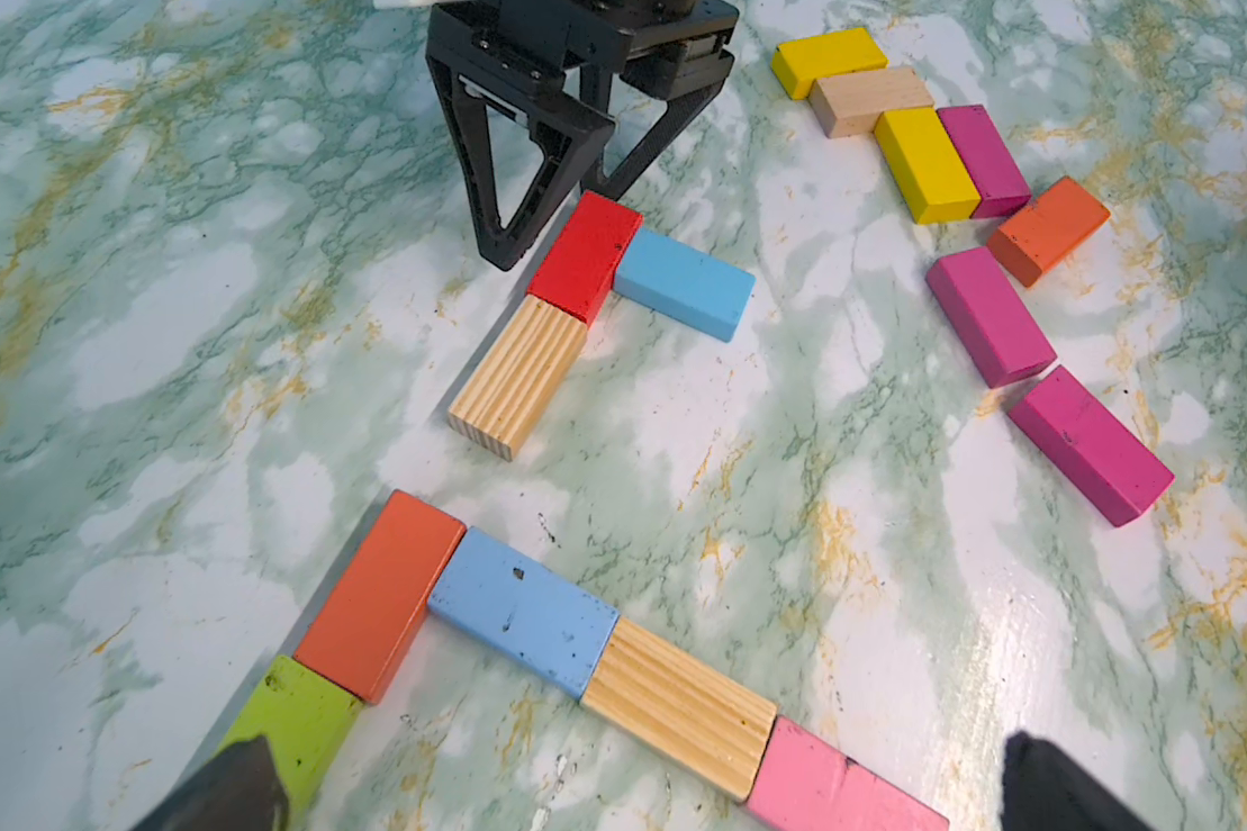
1. Could you tell me how long the light blue block at pixel (502, 598) is in the real world? Measure in cm. Return JSON.
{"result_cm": 5.9}
